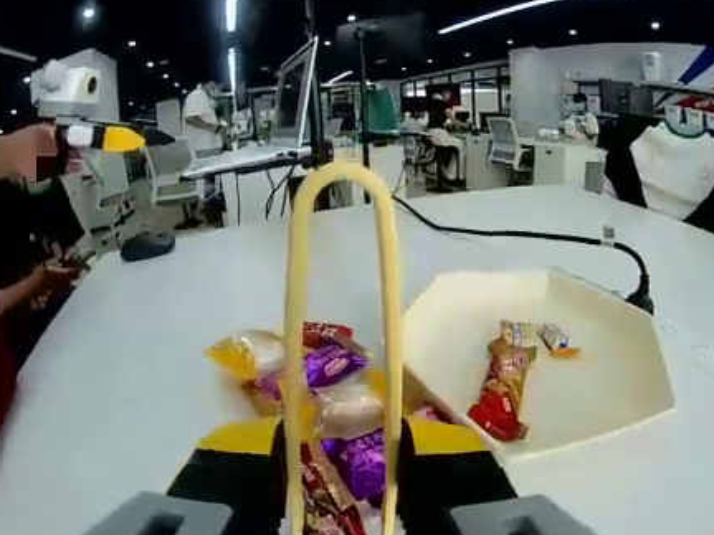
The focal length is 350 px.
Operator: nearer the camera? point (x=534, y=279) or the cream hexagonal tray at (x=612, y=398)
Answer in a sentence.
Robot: That's the cream hexagonal tray at (x=612, y=398).
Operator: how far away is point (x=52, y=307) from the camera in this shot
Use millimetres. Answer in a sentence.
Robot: Its depth is about 662 mm.
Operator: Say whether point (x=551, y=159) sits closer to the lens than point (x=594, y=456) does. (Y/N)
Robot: N.
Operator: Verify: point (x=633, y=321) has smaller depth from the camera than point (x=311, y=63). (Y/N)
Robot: Y.
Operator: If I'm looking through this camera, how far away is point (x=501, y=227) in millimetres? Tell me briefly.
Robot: Depth: 525 mm.
